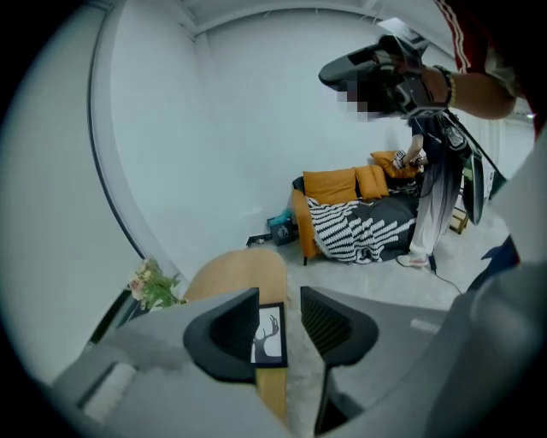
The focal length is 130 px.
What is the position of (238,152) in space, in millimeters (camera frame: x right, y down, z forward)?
(-378, -684, 1205)

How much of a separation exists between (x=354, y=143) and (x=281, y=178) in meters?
0.88

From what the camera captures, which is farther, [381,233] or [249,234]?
[249,234]

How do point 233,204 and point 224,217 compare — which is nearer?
point 224,217

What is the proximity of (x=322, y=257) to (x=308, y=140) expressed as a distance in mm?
1144

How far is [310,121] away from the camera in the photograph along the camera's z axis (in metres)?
1.06

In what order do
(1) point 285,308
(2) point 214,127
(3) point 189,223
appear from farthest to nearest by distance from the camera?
(2) point 214,127 → (3) point 189,223 → (1) point 285,308

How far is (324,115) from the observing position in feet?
3.35

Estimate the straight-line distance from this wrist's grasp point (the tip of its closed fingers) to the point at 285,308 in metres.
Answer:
0.36

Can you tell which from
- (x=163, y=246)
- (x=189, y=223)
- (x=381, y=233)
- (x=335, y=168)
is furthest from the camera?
(x=335, y=168)

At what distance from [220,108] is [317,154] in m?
1.10

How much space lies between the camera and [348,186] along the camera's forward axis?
1147 mm

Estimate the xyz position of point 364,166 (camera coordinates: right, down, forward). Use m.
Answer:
(0.904, -0.544, 1.113)

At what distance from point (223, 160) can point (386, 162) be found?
5.421 feet

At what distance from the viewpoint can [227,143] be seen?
3.794ft

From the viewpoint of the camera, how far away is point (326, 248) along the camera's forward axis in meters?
0.91

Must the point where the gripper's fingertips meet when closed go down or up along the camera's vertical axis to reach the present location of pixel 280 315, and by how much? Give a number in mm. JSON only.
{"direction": "down", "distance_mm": 253}

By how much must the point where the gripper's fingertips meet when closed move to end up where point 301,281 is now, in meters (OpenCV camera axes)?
(0.200, 0.461, 0.881)

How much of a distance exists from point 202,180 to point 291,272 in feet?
3.40

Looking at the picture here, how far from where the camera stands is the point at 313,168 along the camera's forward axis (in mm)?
1275

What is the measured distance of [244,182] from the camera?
1.34 m

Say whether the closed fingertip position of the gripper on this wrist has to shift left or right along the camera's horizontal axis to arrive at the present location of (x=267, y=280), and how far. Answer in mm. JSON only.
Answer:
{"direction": "left", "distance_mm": 45}

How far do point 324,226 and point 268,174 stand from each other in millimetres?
794

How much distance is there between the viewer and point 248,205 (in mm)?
1456

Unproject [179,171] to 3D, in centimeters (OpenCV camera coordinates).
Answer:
(-55.4, -27.5, 61.1)

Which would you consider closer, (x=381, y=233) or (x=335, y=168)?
(x=381, y=233)

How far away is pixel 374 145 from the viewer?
1.11m
